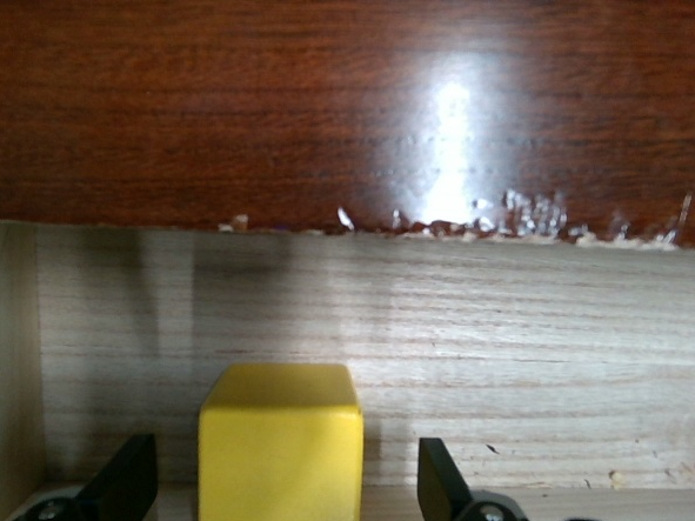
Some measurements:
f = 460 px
1. The distance from the gripper fingertips to the yellow block at 280,426 is what, in millimetres? Digits only.
35
